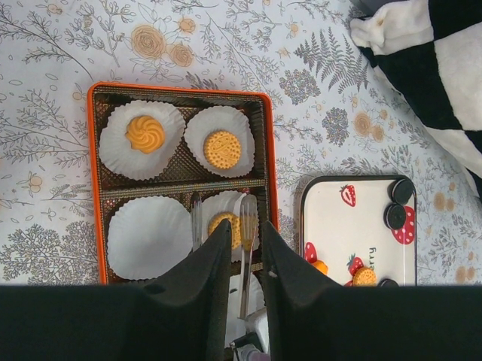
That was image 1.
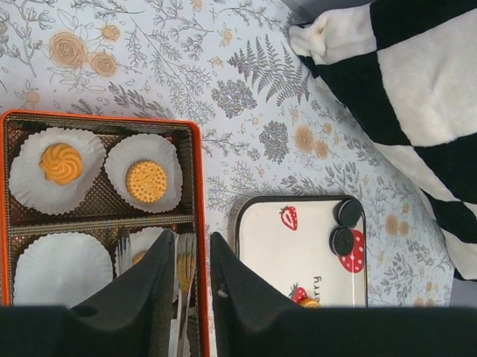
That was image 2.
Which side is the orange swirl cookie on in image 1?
Left

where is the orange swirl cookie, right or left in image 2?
Left

